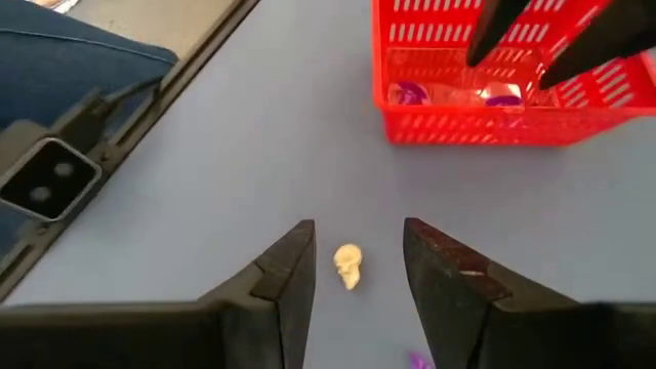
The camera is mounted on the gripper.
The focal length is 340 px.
The straight-line distance between the gripper tips and the small cream skull at [349, 265] is 8.6 cm.
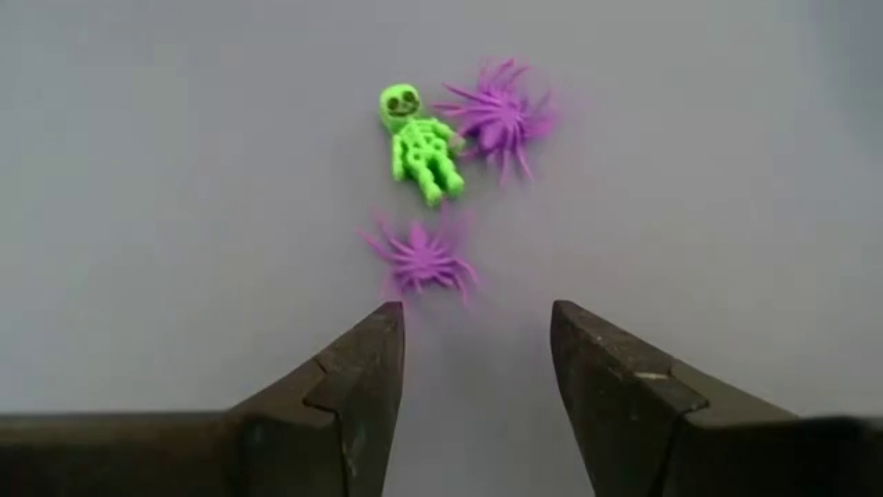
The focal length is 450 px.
The straight-line distance between the gripper tips and the purple spider at [498, 118] is 5.7 cm.
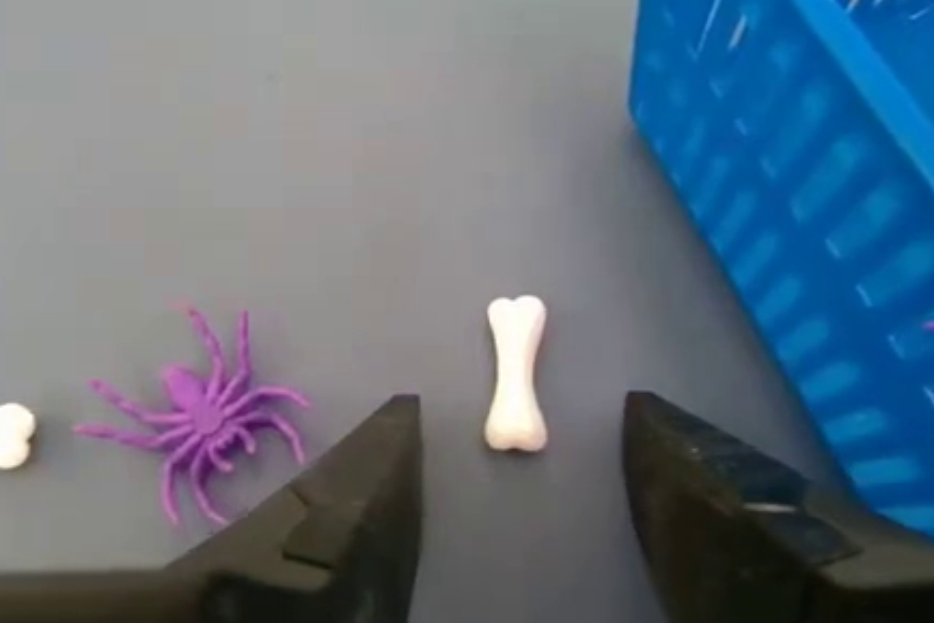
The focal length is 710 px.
The straight-line distance between the gripper tips and the purple spider at [197, 425] is 5.0 cm.
